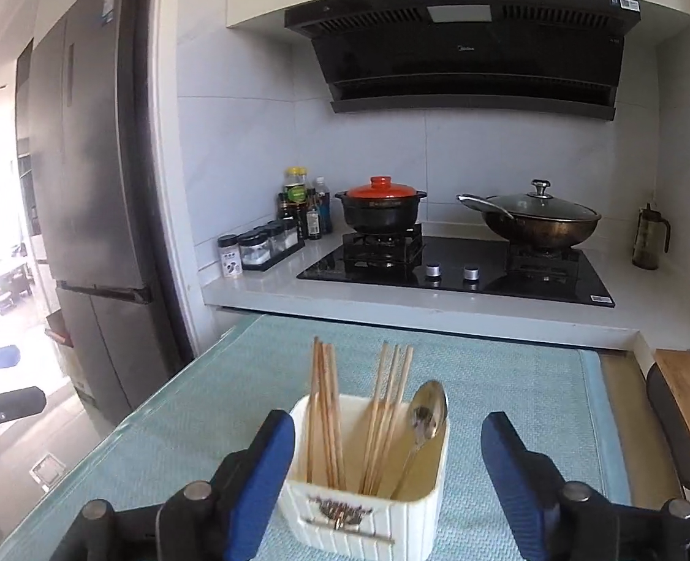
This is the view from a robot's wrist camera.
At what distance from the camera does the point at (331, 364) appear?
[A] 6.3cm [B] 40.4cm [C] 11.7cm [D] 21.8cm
[B] 40.4cm
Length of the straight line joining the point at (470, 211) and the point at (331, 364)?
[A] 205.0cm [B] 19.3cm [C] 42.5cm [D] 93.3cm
[D] 93.3cm
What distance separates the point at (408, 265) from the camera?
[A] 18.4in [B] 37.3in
[B] 37.3in
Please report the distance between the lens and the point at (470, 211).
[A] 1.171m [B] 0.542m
[A] 1.171m
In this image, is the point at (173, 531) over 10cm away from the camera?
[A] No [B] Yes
[A] No
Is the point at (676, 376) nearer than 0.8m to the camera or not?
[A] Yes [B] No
[A] Yes
